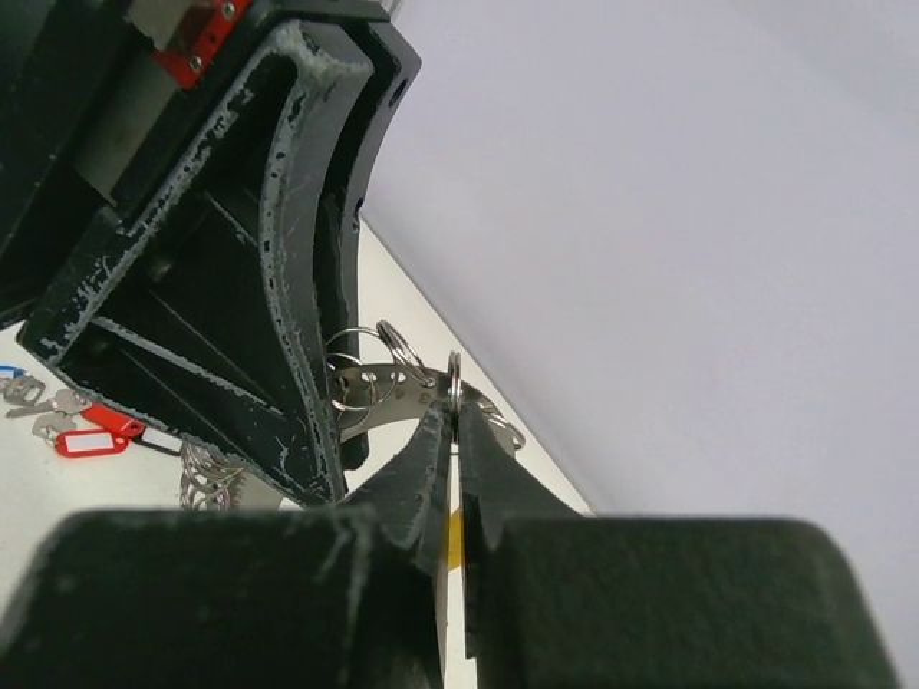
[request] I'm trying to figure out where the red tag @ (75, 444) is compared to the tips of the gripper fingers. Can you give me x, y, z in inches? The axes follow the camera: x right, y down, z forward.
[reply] (-11.1, 2.1, 10.1)
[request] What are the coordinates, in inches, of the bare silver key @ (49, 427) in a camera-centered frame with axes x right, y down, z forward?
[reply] (-11.9, 2.3, 15.9)
